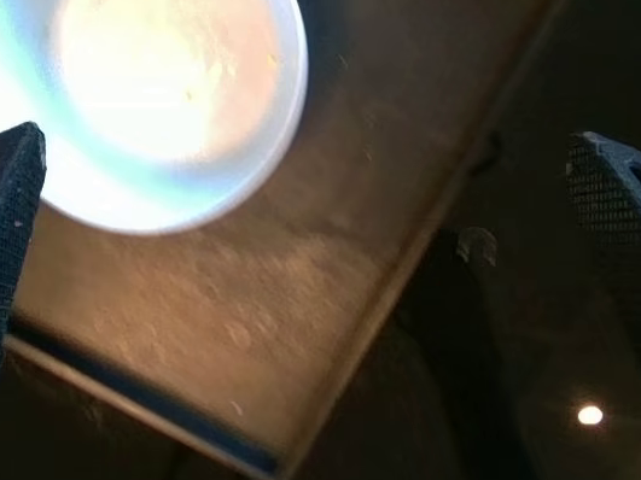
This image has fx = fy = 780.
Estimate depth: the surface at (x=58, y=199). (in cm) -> 29.6
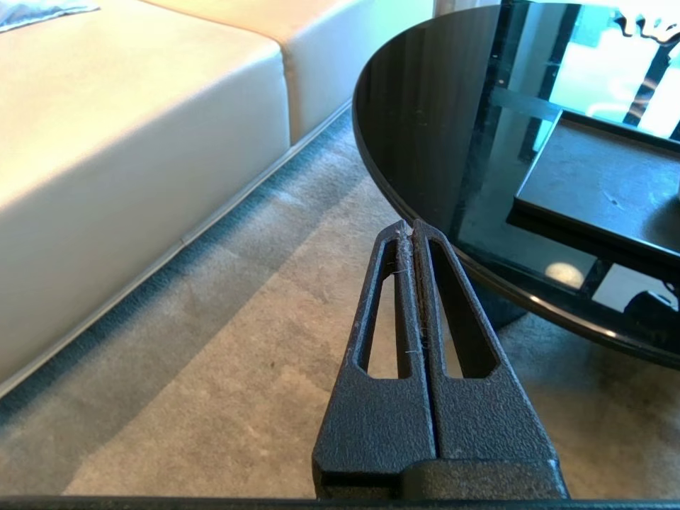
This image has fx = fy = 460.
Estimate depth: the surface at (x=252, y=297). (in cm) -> 104.0
